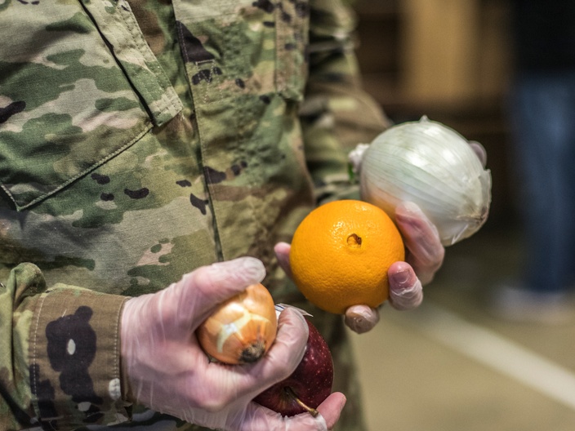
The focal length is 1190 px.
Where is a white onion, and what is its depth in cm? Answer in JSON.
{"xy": [426, 175], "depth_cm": 82.4}
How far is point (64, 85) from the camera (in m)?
0.76
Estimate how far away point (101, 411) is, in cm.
73.0
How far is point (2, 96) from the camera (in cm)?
75.3
